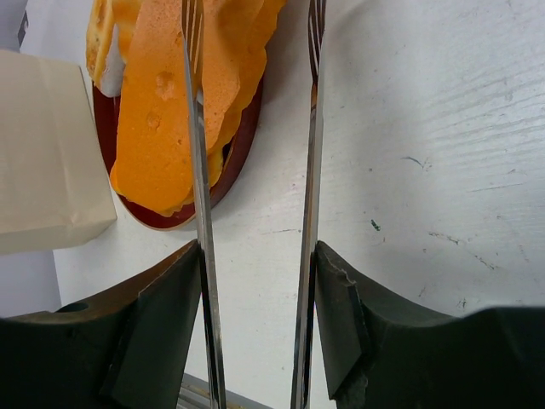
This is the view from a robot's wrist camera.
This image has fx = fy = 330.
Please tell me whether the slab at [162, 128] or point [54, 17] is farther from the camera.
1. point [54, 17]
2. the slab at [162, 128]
1
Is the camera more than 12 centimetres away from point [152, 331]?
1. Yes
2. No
2
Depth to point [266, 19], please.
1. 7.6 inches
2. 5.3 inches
1
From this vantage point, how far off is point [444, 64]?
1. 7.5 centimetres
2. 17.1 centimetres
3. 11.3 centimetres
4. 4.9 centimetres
2
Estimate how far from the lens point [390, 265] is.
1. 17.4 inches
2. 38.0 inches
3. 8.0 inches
3
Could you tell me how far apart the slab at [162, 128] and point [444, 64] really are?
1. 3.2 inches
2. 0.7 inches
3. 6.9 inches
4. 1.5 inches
3
